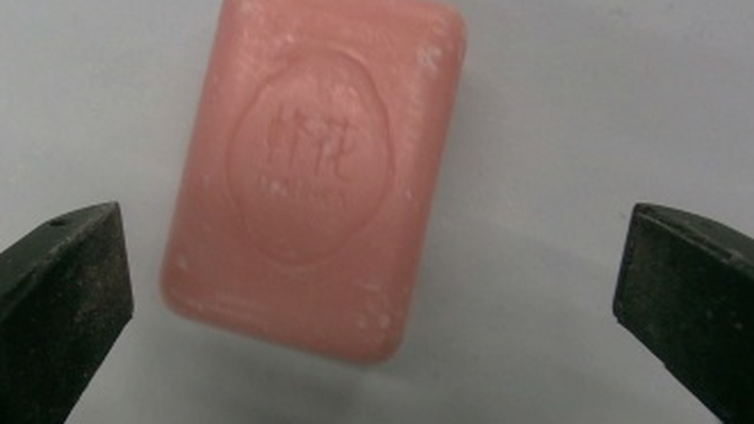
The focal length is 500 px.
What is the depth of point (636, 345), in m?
0.119
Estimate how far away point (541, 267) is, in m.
0.121
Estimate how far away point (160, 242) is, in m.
0.125
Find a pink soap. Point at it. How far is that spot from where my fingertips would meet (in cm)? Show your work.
Where the fingertips would meet: pixel (371, 222), depth ≈ 11.2 cm
Pink soap: pixel (317, 165), depth ≈ 9.7 cm
Ahead = object depth − fingertip depth = 9.7 − 11.2 = -1.5 cm
Right of the fingertips ≈ -1.2 cm
Down from the fingertips ≈ -1.2 cm
Total distance = √(ahead² + right² + down²) = √((-1.5)² + (-1.2)² + (-1.2)²) = 2.3 cm
